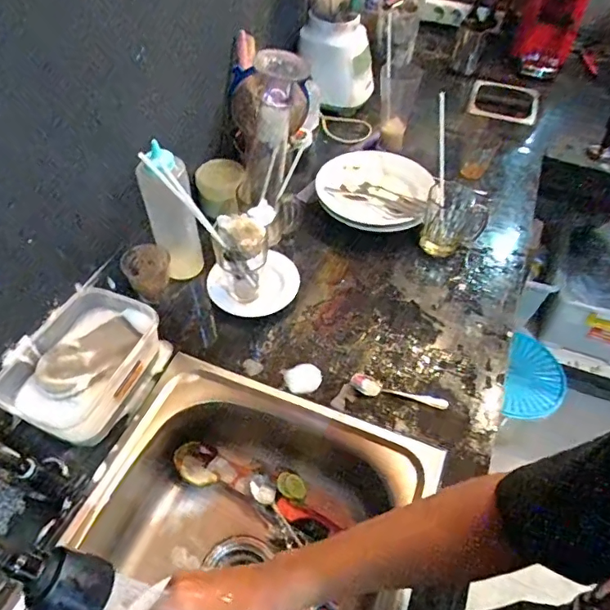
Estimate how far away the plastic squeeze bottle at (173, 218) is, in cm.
76.0
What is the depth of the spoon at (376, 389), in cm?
69.9
